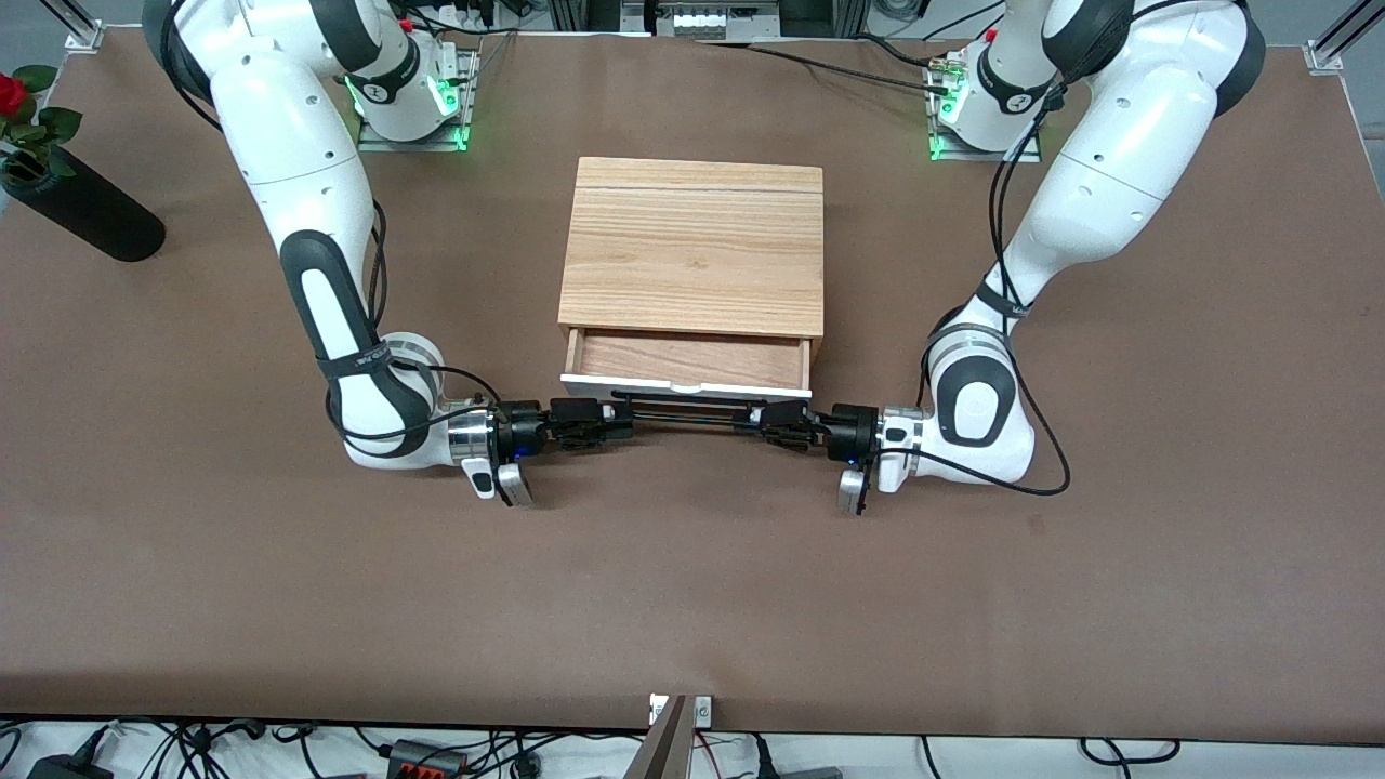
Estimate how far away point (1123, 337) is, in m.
1.146
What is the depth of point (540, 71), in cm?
131.9
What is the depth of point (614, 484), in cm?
107.0
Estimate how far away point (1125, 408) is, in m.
1.101
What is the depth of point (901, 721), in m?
0.962
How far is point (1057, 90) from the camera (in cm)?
67.3
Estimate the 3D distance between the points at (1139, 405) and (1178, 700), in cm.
42.7
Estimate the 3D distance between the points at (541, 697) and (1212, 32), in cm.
108.0
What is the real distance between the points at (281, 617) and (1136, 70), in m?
1.229
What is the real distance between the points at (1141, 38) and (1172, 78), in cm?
6.4
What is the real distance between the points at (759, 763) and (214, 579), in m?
0.817
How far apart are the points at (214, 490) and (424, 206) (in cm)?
56.3
